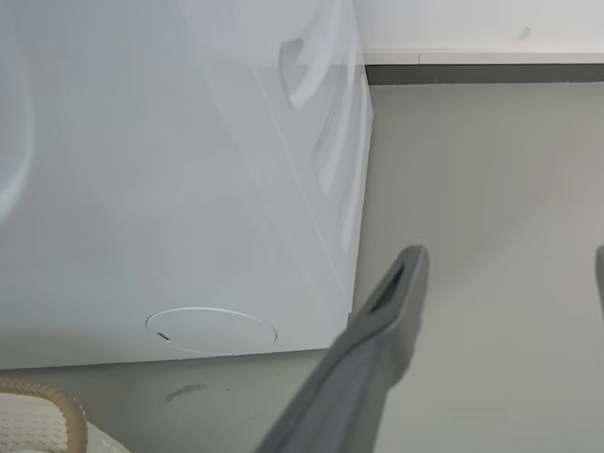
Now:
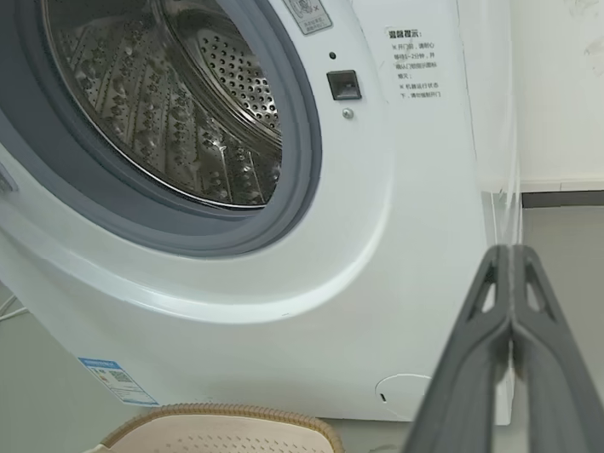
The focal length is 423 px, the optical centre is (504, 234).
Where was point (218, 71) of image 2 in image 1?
out of view
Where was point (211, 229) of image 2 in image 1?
out of view
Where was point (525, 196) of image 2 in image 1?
[370, 69]
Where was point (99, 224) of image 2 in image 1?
out of view
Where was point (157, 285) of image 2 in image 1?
out of view
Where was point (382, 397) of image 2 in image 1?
[161, 336]
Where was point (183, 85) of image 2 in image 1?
out of view
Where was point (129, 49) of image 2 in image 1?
out of view
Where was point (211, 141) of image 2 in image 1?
out of view
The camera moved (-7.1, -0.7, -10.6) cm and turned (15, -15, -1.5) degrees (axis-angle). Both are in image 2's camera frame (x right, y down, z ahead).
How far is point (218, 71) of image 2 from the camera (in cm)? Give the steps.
Match in image 1: out of view, so can't triangulate
Estimated depth ≈ 72.1 cm
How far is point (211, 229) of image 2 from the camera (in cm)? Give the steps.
Match in image 1: out of view, so can't triangulate
Estimated depth ≈ 45.6 cm
